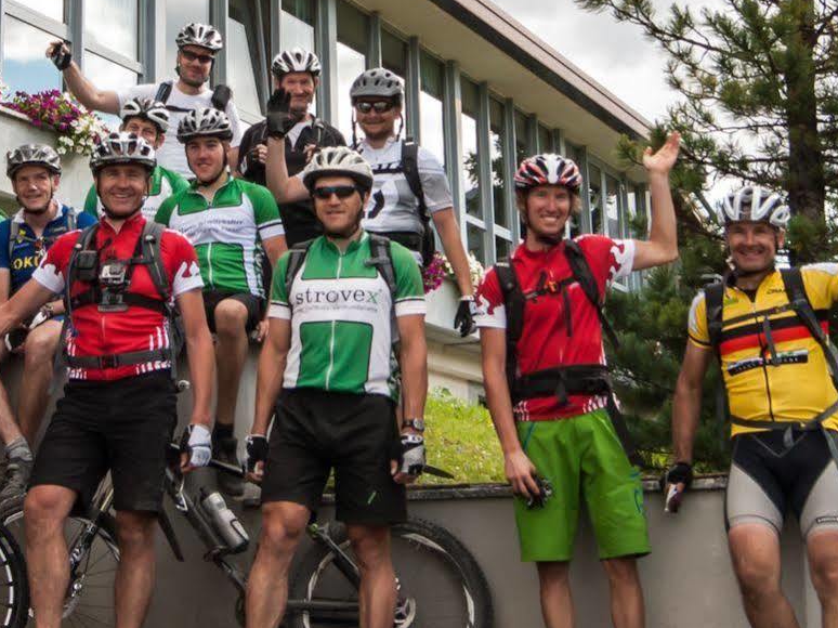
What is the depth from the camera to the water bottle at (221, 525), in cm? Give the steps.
Edge pixels: (208, 491), (241, 551)
Real span across the view ≈ 26.5 cm
Span in the image = √((241 - 208)² + (551 - 491)²) = 68 px
Focal length ≈ 1800 px
Depth = focal length × real span / span in the image = 1800 × 26.5 / 68 = 701.5 cm
